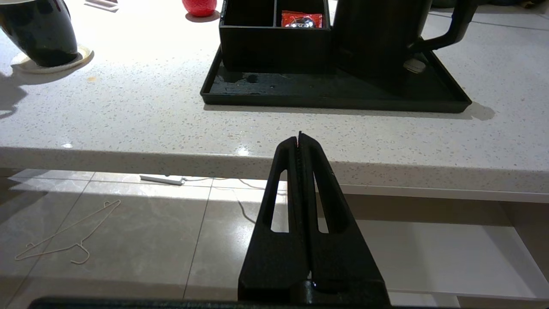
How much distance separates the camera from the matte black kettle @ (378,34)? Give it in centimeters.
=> I'd say 37.8cm.
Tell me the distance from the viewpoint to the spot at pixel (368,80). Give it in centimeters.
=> Looks like 38.7cm.
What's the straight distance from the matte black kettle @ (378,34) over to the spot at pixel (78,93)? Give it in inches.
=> About 16.6in, straight-line.
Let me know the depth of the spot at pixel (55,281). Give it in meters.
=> Its depth is about 1.038m.
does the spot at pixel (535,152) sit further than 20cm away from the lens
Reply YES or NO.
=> YES
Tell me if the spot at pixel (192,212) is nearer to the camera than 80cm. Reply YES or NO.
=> NO
